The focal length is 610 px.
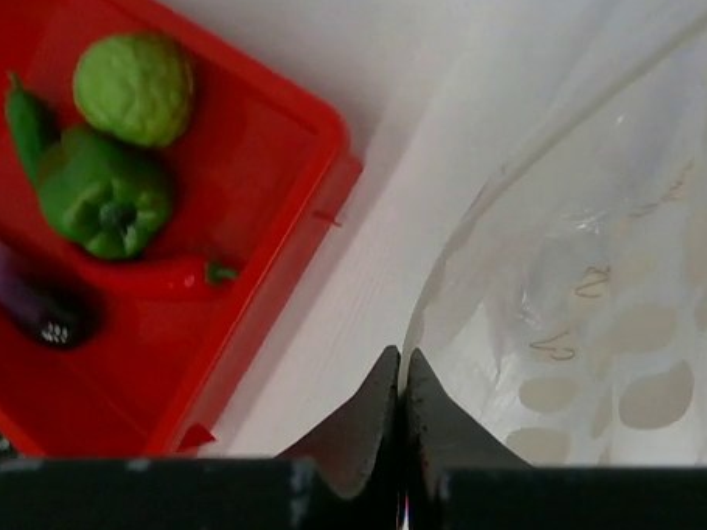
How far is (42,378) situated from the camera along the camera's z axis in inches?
18.43

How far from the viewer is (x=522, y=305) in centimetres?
35.6

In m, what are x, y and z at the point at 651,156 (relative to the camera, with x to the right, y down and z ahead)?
(0.173, -0.064, 0.343)

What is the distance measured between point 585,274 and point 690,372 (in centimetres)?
8.1

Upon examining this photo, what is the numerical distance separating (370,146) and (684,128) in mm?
197

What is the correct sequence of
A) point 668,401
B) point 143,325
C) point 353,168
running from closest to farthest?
point 668,401 → point 353,168 → point 143,325

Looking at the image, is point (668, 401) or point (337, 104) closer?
point (668, 401)

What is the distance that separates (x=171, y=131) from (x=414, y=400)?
379mm

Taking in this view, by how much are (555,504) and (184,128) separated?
458 millimetres

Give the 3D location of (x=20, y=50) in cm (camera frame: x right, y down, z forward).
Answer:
(-28.1, -18.1, 54.0)

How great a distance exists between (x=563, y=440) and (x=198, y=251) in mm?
287

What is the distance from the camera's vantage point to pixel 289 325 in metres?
0.43

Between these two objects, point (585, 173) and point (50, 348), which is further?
point (50, 348)

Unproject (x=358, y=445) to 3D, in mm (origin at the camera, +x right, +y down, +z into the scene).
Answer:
(0, 26, 86)

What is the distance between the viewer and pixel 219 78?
0.46 meters

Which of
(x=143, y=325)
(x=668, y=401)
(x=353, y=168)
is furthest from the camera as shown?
(x=143, y=325)

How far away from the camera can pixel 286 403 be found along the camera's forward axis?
1.416ft

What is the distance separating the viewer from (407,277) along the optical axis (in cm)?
40.5

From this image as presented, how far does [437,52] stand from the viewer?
412mm

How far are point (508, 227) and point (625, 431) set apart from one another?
13.8 centimetres

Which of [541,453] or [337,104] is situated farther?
[337,104]

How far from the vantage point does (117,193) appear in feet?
1.39

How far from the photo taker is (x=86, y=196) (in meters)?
0.42
